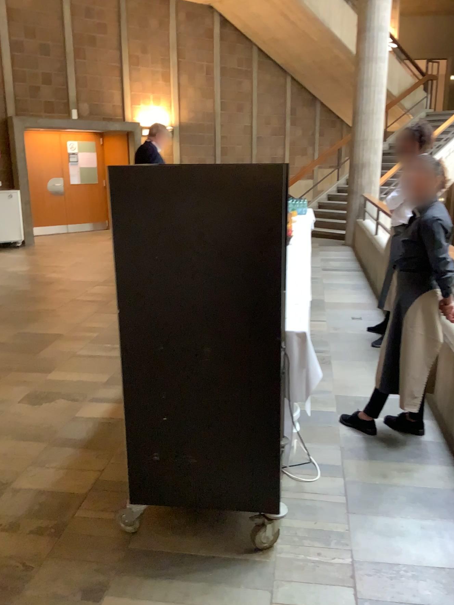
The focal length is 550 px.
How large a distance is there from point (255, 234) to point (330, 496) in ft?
4.49

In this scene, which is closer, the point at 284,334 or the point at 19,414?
the point at 284,334

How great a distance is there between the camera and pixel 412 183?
2806 millimetres

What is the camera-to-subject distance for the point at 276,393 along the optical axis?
2.06m

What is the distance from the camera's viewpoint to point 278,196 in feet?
6.18

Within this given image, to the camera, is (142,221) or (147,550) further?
(147,550)

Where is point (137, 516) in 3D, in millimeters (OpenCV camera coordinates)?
(-382, 917, 2346)

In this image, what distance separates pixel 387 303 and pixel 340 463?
0.88m

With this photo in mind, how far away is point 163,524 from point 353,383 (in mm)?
1917

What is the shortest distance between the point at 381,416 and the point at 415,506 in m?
0.75

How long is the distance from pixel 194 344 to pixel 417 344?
1.41m

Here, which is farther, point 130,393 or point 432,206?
point 432,206

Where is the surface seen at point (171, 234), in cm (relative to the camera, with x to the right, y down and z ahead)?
(-20, -24, 196)

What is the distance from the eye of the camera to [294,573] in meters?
2.09

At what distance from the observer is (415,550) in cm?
222

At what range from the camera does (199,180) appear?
191cm

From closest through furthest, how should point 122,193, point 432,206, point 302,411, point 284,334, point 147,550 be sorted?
point 122,193
point 284,334
point 147,550
point 432,206
point 302,411

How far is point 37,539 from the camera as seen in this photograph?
230 cm

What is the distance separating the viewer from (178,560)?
7.11 ft

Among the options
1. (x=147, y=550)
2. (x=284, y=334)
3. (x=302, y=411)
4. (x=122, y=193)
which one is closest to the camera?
(x=122, y=193)

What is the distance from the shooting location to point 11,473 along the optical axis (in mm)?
2786

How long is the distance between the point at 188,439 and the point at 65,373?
2169mm

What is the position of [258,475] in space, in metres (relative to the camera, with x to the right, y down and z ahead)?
(0.12, 0.69, 2.17)
